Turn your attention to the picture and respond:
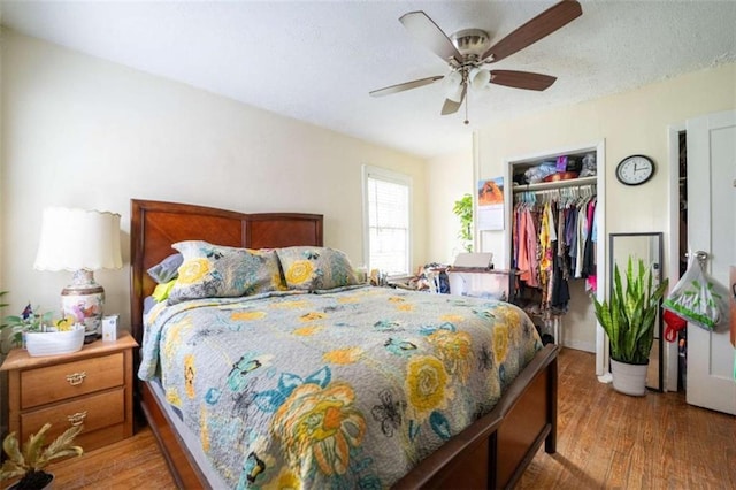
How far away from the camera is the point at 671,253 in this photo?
8.21ft

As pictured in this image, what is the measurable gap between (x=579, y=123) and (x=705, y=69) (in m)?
0.84

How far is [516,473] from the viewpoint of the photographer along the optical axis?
1.39 metres

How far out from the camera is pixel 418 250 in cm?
468

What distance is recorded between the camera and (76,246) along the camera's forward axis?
1.80 m

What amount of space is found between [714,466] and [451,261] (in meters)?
3.16

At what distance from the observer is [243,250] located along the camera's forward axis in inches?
89.7

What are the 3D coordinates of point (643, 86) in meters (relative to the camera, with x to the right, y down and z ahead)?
(2.30, -1.32, 2.64)

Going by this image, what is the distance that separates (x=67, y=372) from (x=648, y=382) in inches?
157

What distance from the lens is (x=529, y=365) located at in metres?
1.60

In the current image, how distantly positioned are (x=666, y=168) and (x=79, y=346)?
429cm

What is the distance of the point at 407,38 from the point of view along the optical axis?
2025 millimetres

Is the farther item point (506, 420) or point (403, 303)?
point (403, 303)

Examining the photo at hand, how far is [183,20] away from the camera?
184 centimetres

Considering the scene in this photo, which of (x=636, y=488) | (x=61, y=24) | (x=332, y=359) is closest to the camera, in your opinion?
(x=332, y=359)

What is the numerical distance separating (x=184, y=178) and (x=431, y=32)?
2111mm

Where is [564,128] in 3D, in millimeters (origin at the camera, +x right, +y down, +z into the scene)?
(1907, -1135, 3074)

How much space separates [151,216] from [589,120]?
3.81m

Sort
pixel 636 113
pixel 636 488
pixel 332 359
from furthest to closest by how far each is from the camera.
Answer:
pixel 636 113 → pixel 636 488 → pixel 332 359

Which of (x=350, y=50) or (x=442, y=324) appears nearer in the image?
(x=442, y=324)

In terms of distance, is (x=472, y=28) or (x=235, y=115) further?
(x=235, y=115)

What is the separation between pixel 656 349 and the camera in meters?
2.53

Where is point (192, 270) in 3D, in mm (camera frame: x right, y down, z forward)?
(-1083, 160, 1951)
